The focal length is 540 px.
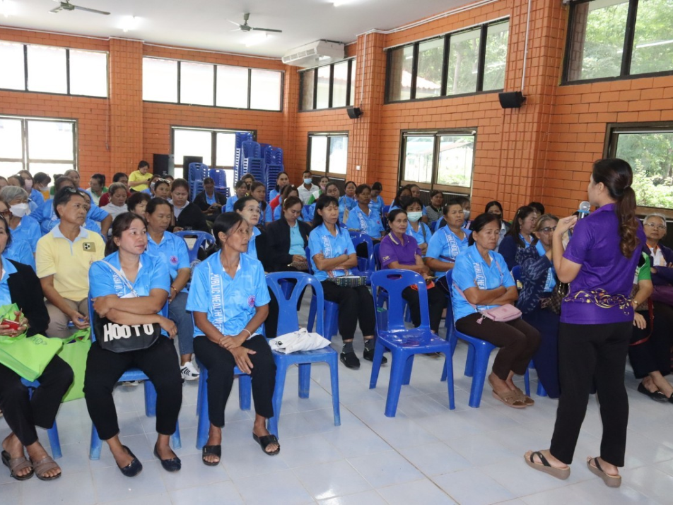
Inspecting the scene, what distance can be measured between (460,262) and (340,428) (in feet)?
4.06

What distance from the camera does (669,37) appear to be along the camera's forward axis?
5.80 meters

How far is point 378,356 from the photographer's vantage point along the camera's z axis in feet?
11.2

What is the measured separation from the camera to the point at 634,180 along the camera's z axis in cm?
604

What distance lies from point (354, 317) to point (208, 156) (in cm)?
961

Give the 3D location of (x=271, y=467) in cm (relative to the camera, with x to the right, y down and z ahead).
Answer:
(-30, 99, 250)

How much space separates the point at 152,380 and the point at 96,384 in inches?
9.6

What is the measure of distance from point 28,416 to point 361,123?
344 inches

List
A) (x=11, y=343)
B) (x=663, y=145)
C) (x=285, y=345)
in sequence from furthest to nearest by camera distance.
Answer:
(x=663, y=145)
(x=285, y=345)
(x=11, y=343)

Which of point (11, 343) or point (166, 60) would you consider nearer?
point (11, 343)

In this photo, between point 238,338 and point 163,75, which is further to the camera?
point 163,75

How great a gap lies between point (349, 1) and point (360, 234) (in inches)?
166

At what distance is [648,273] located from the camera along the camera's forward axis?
339 cm

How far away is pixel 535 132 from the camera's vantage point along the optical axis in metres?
6.86

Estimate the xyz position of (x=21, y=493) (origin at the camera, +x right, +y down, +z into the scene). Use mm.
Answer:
(-1286, 983, 2190)

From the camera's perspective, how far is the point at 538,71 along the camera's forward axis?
675 cm

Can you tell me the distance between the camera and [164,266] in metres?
2.73

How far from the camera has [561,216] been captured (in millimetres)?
6926

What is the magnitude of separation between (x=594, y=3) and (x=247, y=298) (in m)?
6.02

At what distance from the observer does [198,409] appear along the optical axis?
267 cm

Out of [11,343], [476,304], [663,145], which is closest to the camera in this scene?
[11,343]

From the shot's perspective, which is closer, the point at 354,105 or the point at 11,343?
the point at 11,343

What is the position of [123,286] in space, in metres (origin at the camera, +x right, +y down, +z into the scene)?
(-1.03, 0.17, 2.62)
